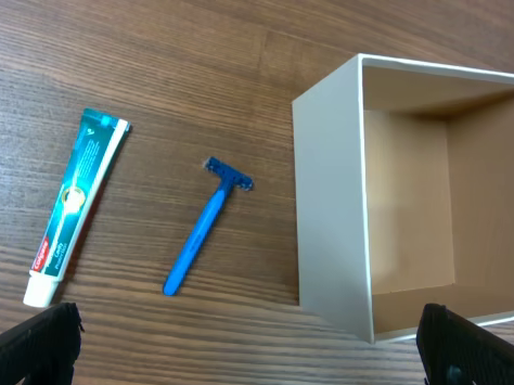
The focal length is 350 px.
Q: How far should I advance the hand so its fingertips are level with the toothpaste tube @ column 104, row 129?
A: 18.4 cm
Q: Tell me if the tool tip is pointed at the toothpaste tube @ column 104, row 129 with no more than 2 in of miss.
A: no
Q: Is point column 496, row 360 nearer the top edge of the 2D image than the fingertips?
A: no
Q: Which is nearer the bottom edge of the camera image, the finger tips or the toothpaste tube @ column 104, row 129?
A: the finger tips
